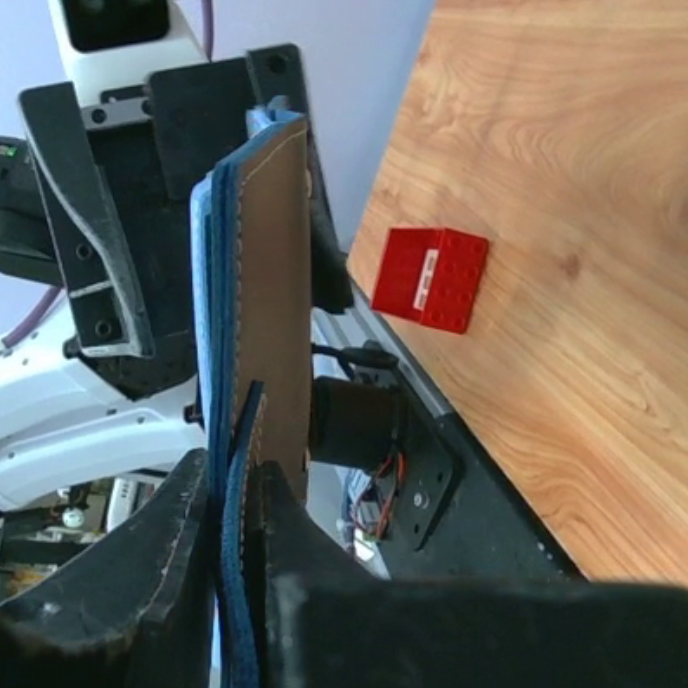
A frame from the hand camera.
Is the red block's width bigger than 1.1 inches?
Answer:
Yes
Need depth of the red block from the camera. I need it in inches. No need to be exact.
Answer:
20 inches
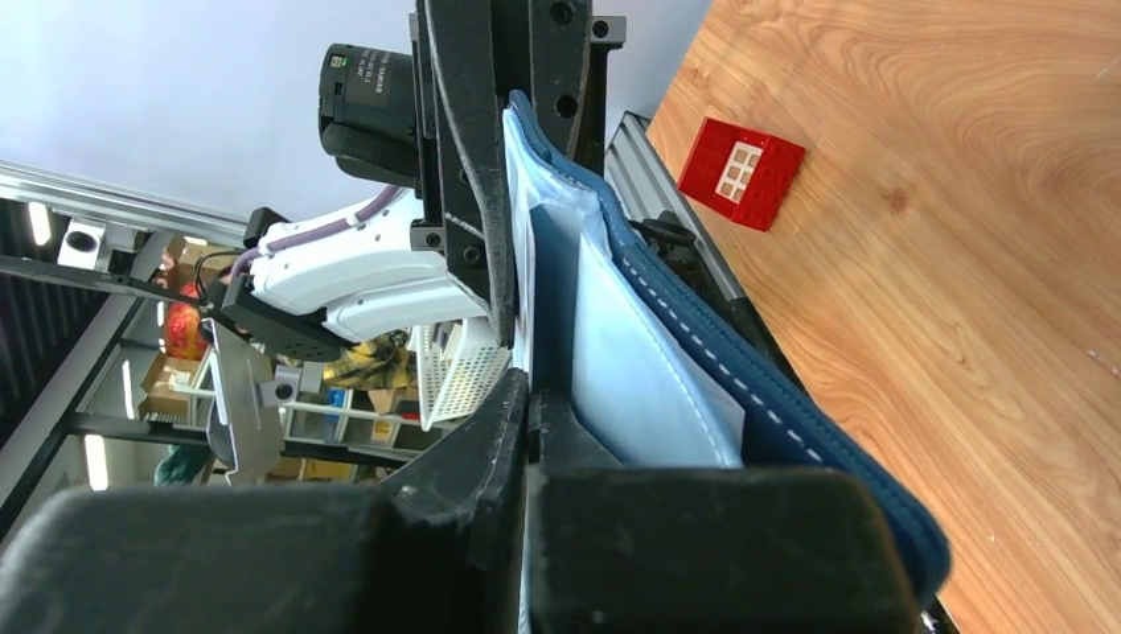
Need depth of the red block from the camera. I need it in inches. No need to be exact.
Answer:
16 inches
